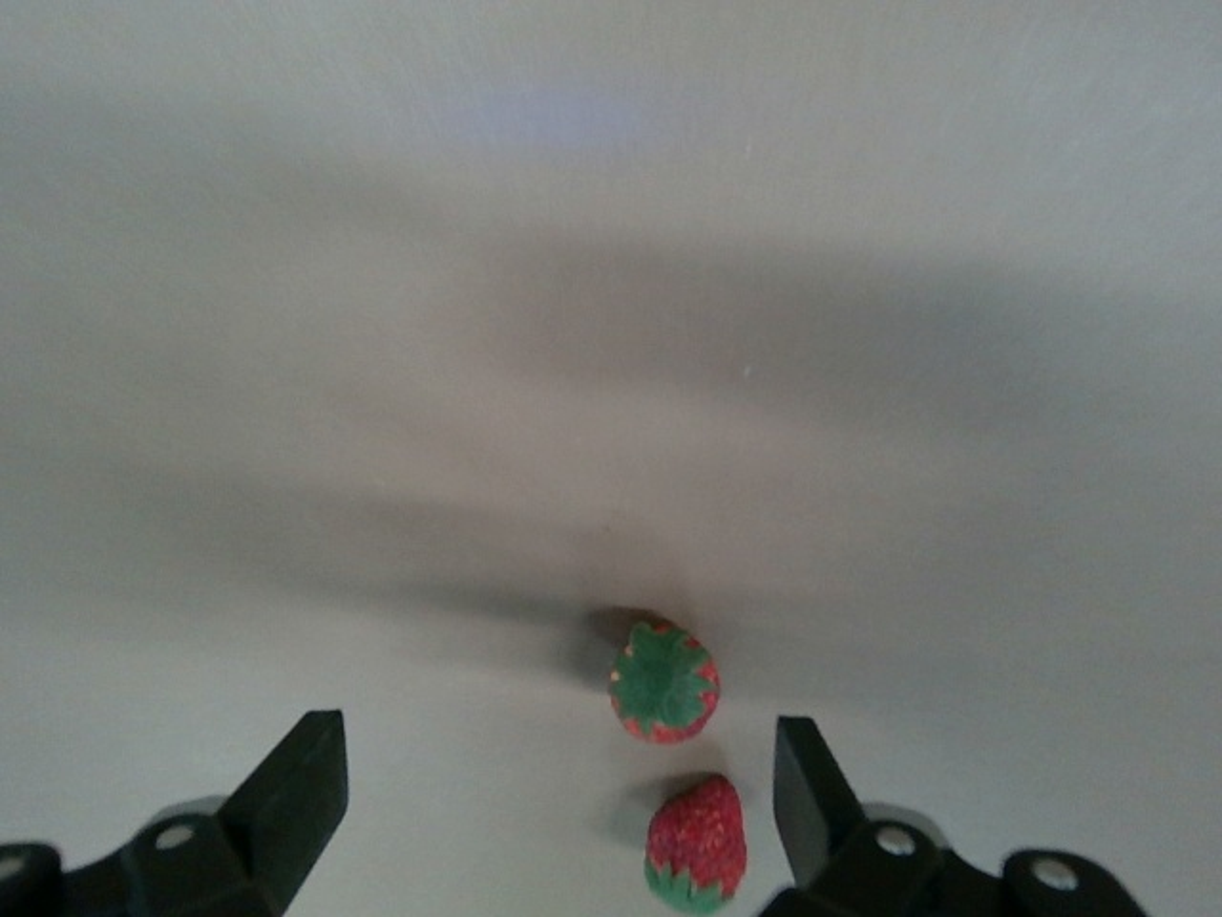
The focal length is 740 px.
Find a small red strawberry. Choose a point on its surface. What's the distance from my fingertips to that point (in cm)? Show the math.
Where the fingertips would meet: at (567, 730), depth ≈ 16.4 cm
Small red strawberry: at (697, 841), depth ≈ 22.8 cm
Forward = object depth - fingertip depth = 22.8 - 16.4 = 6.4 cm
Right of the fingertips ≈ 3.6 cm
Down from the fingertips ≈ 5.8 cm
Straight-line distance = sqrt(forward^2 + right^2 + down^2) = sqrt(6.4^2 + 3.6^2 + 5.8^2) = 9.4 cm
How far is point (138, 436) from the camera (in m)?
0.196
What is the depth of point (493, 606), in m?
0.217
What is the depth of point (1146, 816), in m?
0.248
